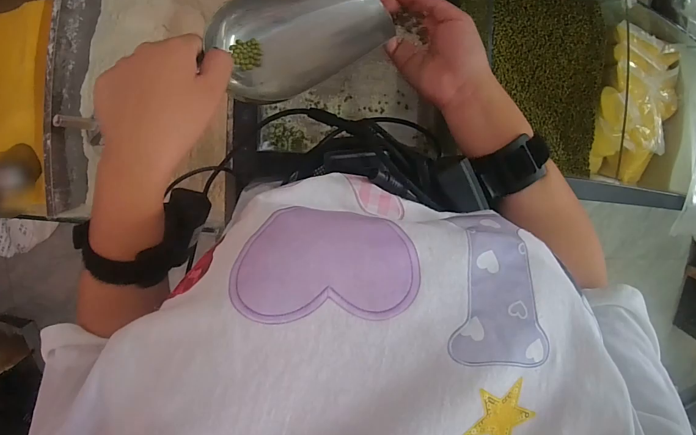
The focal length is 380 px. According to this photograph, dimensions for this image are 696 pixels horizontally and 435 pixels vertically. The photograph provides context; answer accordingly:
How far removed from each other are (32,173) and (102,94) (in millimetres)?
432

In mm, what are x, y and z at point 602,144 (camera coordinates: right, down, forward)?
(493, -132, 589)

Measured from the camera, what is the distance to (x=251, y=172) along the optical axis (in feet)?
1.437

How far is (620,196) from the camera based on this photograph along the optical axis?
0.754m

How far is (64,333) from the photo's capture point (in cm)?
22.6

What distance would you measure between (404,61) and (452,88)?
5.3 centimetres

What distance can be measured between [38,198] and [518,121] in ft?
2.144

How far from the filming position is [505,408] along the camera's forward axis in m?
0.135

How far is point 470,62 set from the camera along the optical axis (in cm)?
27.1

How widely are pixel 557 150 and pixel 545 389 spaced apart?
1.775 feet

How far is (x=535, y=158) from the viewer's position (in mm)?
261

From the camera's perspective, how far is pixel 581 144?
560 mm

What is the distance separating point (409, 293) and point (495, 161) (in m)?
0.159

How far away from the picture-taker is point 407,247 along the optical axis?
0.169 meters

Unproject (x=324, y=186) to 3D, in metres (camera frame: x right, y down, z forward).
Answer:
(-0.014, -0.018, 0.220)

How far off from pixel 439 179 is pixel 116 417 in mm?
253

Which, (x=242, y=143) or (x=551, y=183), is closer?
(x=551, y=183)

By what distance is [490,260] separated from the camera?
16.9 centimetres

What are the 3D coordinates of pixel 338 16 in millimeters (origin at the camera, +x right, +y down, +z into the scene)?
(-3, -162, 273)
